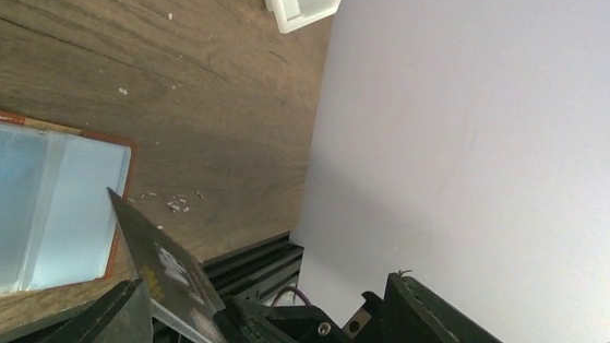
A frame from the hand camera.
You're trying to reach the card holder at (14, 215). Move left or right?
Left.
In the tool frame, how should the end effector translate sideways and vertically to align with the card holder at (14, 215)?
Left 140 mm, then down 62 mm.
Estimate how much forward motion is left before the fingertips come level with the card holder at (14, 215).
125 mm.
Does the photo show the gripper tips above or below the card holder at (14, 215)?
Below.
